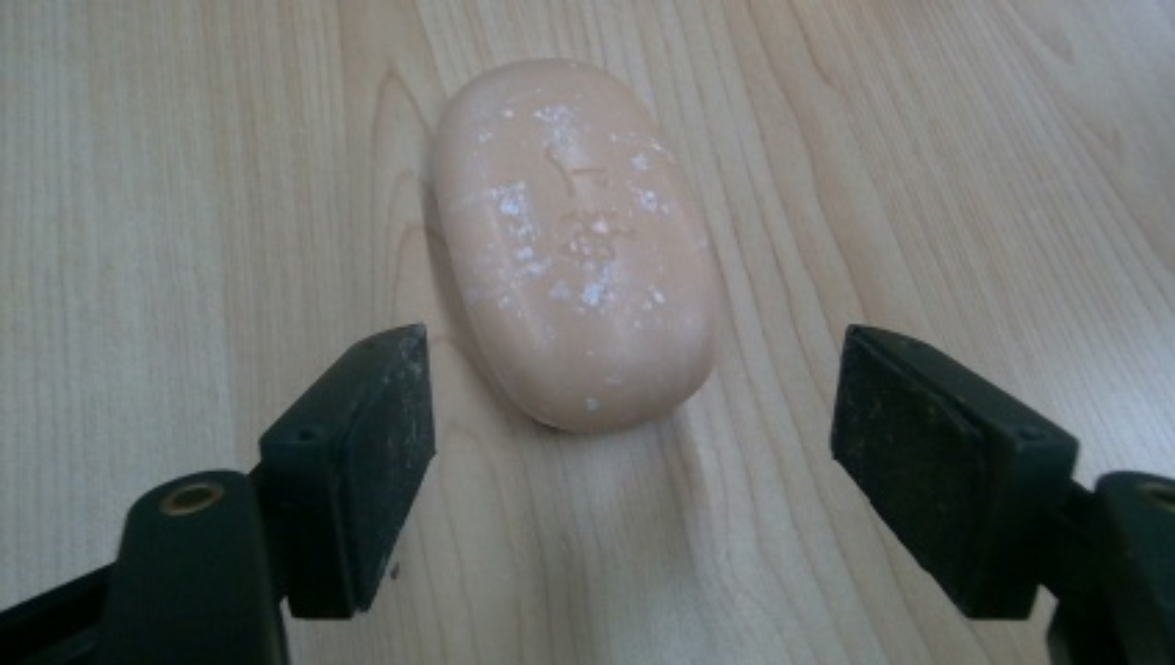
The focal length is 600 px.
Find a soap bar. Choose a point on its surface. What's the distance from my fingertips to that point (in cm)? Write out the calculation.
Where the fingertips would meet: pixel (634, 367), depth ≈ 11.2 cm
Soap bar: pixel (572, 236), depth ≈ 12.5 cm
Ahead = object depth − fingertip depth = 12.5 − 11.2 = 1.3 cm
Right of the fingertips ≈ -1.2 cm
Down from the fingertips ≈ -2.6 cm
Total distance = √(ahead² + right² + down²) = √(1.3² + (-1.2)² + (-2.6)²) = 3.1 cm
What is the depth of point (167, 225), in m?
0.141
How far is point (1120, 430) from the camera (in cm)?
16.3
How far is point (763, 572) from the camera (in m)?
0.137
